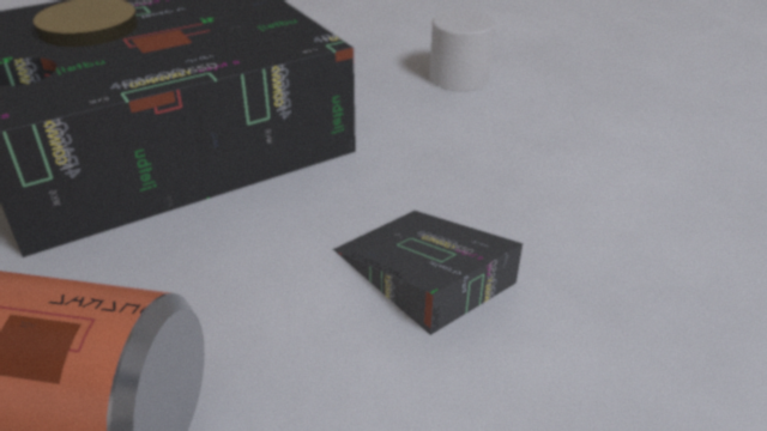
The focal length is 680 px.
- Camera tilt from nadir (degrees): 53
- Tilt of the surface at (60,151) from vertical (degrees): 0
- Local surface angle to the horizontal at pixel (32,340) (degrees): 21
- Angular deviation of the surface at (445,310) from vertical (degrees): 0
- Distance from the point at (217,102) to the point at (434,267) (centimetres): 12
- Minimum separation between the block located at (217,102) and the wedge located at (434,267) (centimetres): 6
